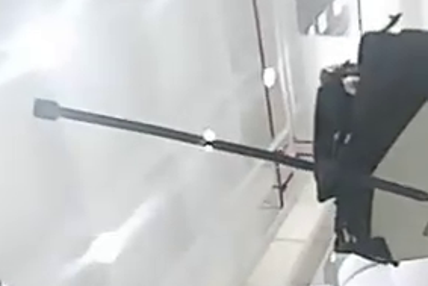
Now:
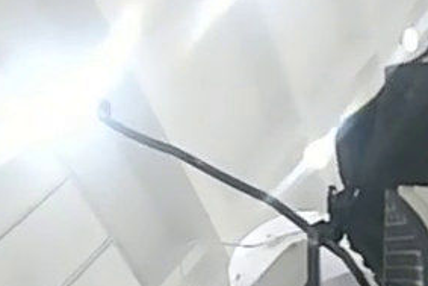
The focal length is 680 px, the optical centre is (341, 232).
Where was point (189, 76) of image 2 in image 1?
out of view
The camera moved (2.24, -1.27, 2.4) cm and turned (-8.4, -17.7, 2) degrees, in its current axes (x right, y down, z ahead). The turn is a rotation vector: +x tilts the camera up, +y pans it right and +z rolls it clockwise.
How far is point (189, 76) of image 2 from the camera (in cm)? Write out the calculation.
Same point in image 1: out of view, so can't triangulate
Depth ≈ 509.7 cm
